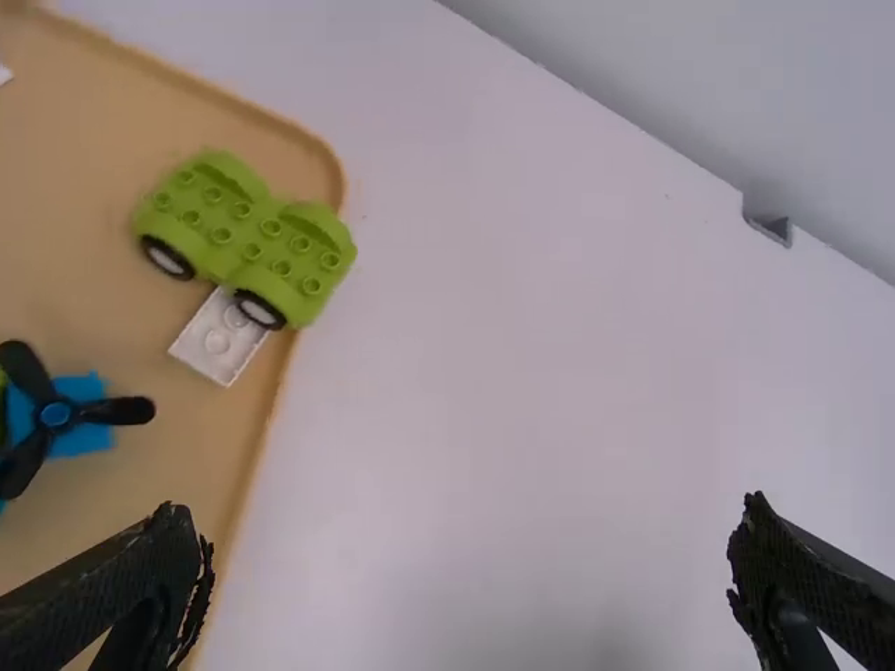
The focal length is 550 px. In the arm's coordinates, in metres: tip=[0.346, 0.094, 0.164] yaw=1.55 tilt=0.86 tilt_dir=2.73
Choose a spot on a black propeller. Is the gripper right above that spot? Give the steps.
Black propeller: pixel (56, 414)
Where the gripper would land: (295, 527)
Gap right in the image ≈ -0.100 m
Gap up in the image ≈ 0.042 m
Image right, in the arm's axes = (cos(yaw), sin(yaw)) = (cos(1.55), sin(1.55)) = (0.021, 1.000)
Image up, in the arm's axes = (-sin(yaw), cos(yaw)) = (-1.000, 0.021)
Move = gap right × image right + gap up × image up = -0.100 × (0.021, 1.000) + 0.042 × (-1.000, 0.021) = (-0.044, -0.099) m
New position = tip + move = (0.346, 0.094) + (-0.044, -0.099) = (0.302, -0.005) m
Distance to move = √((-0.044)² + (-0.099)²) = 0.108 m
Lined up (within 0.02 m)? 0.108 ≥ 0.02, so no
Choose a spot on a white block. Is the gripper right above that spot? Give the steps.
White block: pixel (218, 337)
Where the gripper would land: (295, 527)
Gap right in the image ≈ -0.046 m
Gap up in the image ≈ 0.086 m
Image right, in the arm's axes = (cos(yaw), sin(yaw)) = (cos(1.55), sin(1.55)) = (0.021, 1.000)
Image up, in the arm's axes = (-sin(yaw), cos(yaw)) = (-1.000, 0.021)
Move = gap right × image right + gap up × image up = -0.046 × (0.021, 1.000) + 0.086 × (-1.000, 0.021) = (-0.087, -0.044) m
New position = tip + move = (0.346, 0.094) + (-0.087, -0.044) = (0.259, 0.050) m
Distance to move = √((-0.087)² + (-0.044)²) = 0.097 m
Lined up (within 0.02 m)? 0.097 ≥ 0.02, so no
